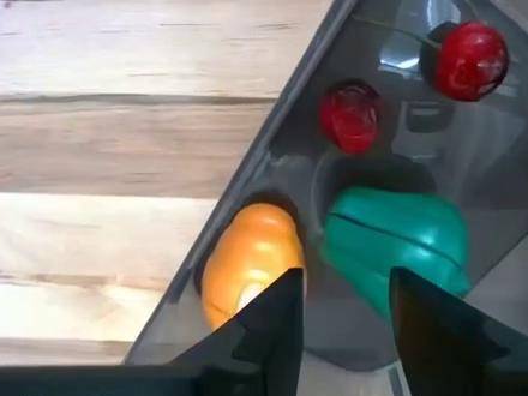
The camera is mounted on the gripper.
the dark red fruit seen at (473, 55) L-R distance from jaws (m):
right 0.040
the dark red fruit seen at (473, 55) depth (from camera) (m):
0.124
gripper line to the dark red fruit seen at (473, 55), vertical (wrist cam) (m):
up 0.060
